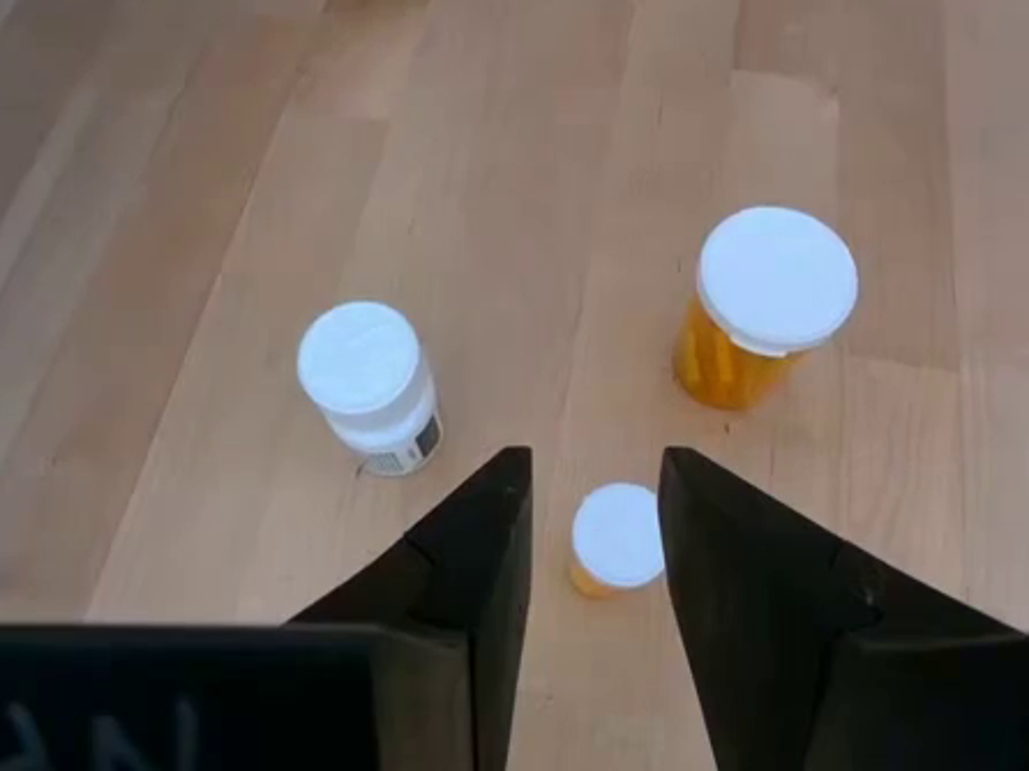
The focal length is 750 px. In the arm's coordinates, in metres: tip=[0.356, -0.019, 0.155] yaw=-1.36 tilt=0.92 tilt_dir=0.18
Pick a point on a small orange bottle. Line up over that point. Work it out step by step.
Small orange bottle: pixel (619, 543)
Where the gripper would land: (539, 681)
Gap right in the picture ~ 0.017 m
Gap up in the picture ~ 0.023 m
Picture right, in the arm's axes = (cos(yaw), sin(yaw)) = (cos(-1.36), sin(-1.36)) = (0.209, -0.978)
Picture up, in the arm's axes = (-sin(yaw), cos(yaw)) = (0.978, 0.209)
Move = gap right * picture right + gap up * picture up = 0.017 * (0.209, -0.978) + 0.023 * (0.978, 0.209) = (0.026, -0.012) m
Goal = tip + move = (0.356, -0.019) + (0.026, -0.012) = (0.382, -0.031) m
Distance to move = sqrt(0.026**2 + (-0.012)**2) = 0.029 m
Lined up already (within 0.02 m)? 0.029 >= 0.02, so no
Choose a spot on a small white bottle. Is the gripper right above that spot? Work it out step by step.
Small white bottle: pixel (363, 386)
Where the gripper would land: (539, 681)
Gap right in the picture ~ -0.051 m
Gap up in the picture ~ 0.061 m
Picture right, in the arm's axes = (cos(yaw), sin(yaw)) = (cos(-1.36), sin(-1.36)) = (0.209, -0.978)
Picture up, in the arm's axes = (-sin(yaw), cos(yaw)) = (0.978, 0.209)
Move = gap right * picture right + gap up * picture up = -0.051 * (0.209, -0.978) + 0.061 * (0.978, 0.209) = (0.049, 0.063) m
Goal = tip + move = (0.356, -0.019) + (0.049, 0.063) = (0.405, 0.044) m
Distance to move = sqrt(0.049**2 + 0.063**2) = 0.080 m
Lined up (within 0.02 m)? 0.080 >= 0.02, so no
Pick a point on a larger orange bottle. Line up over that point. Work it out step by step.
Larger orange bottle: pixel (767, 308)
Where the gripper would land: (539, 681)
Gap right in the picture ~ 0.061 m
Gap up in the picture ~ 0.086 m
Picture right, in the arm's axes = (cos(yaw), sin(yaw)) = (cos(-1.36), sin(-1.36)) = (0.209, -0.978)
Picture up, in the arm's axes = (-sin(yaw), cos(yaw)) = (0.978, 0.209)
Move = gap right * picture right + gap up * picture up = 0.061 * (0.209, -0.978) + 0.086 * (0.978, 0.209) = (0.097, -0.042) m
Goal = tip + move = (0.356, -0.019) + (0.097, -0.042) = (0.453, -0.061) m
Distance to move = sqrt(0.097**2 + (-0.042)**2) = 0.106 m
Lined up already (within 0.02 m)? 0.106 >= 0.02, so no
